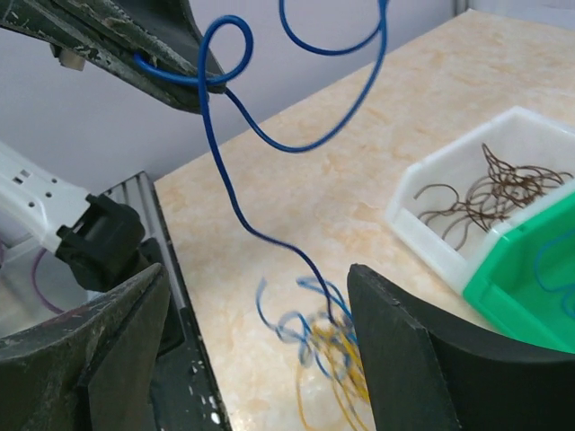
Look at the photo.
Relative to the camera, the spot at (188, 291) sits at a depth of 49.1cm.
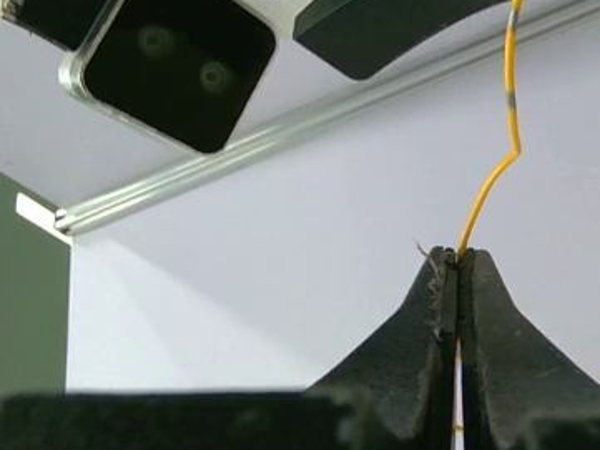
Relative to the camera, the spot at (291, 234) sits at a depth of 95.8cm.
